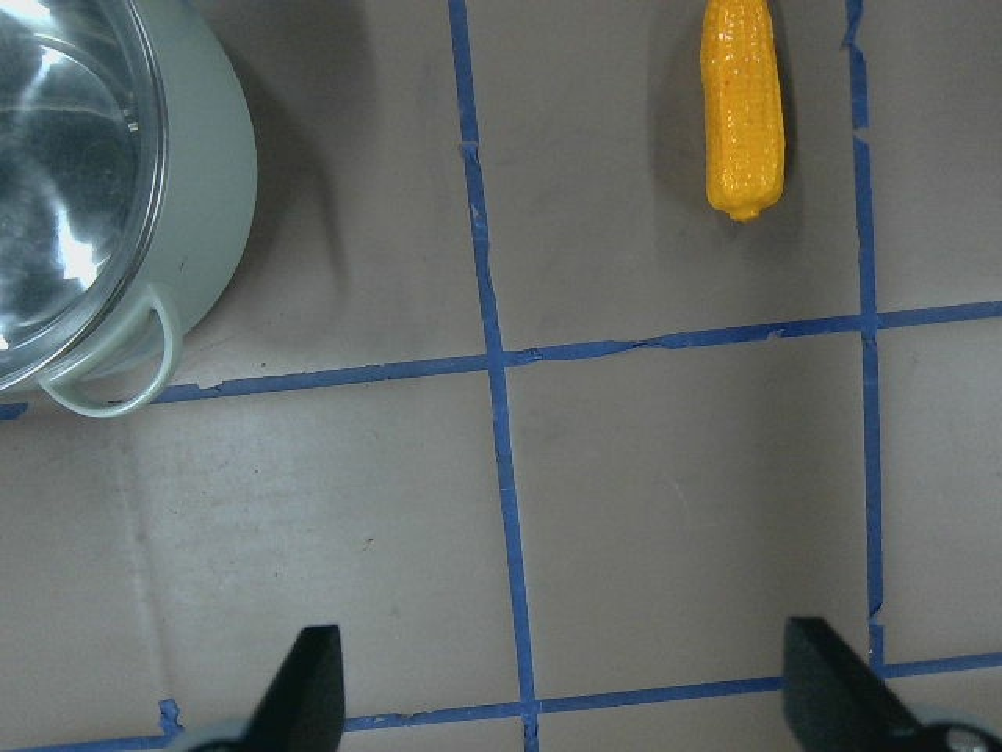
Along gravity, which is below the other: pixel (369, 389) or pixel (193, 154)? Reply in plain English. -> Pixel (369, 389) is lower.
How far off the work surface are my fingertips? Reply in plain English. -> The tips are 0.303 m up.
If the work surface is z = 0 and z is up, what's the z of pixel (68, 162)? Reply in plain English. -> It's 0.041 m up.
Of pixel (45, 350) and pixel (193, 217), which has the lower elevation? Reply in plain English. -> It's pixel (193, 217).
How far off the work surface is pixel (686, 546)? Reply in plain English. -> Its height is 0.000 m.
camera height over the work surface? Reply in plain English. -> It's 0.452 m up.
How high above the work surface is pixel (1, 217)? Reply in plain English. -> Its height is 0.042 m.
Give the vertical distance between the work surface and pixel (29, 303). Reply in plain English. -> It's 0.042 m up.
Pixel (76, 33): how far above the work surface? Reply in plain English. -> Its height is 0.051 m.
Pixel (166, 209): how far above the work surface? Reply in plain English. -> It's 0.126 m up.
